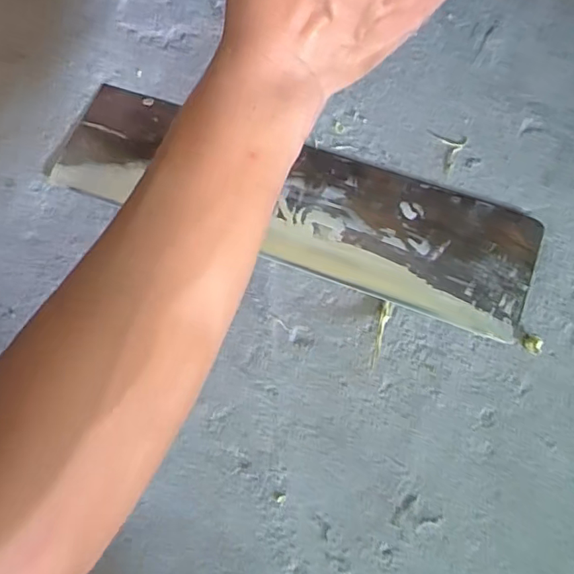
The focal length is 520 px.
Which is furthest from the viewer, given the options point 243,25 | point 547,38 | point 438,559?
point 547,38

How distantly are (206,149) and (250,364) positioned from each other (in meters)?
0.152

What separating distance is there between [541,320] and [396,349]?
9.5cm

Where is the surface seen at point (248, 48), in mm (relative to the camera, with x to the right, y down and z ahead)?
(-18, -110, 239)

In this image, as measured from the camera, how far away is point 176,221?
0.710 ft

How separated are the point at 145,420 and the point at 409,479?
181mm

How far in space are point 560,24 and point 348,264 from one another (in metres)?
0.252

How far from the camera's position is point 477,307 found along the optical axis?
0.329 meters

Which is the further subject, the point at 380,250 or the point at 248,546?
the point at 380,250

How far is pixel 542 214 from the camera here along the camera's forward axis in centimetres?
35.1

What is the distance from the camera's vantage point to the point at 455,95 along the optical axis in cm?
37.7

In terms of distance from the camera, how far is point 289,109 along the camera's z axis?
9.72 inches

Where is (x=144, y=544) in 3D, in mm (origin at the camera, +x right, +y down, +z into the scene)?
(-83, 151, 303)

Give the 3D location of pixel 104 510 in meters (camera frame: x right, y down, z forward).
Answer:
(-0.066, 0.081, 0.188)

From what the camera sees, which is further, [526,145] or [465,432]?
[526,145]

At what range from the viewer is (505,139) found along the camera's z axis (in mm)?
366

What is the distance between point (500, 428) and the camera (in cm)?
31.4

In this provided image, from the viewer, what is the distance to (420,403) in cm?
32.1

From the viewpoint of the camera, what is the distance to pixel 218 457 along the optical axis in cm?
31.8

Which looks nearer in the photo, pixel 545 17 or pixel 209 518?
pixel 209 518

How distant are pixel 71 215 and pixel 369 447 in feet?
0.847

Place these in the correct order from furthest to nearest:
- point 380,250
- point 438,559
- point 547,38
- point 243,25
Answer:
1. point 547,38
2. point 380,250
3. point 438,559
4. point 243,25

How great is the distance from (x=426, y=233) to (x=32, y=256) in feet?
0.889
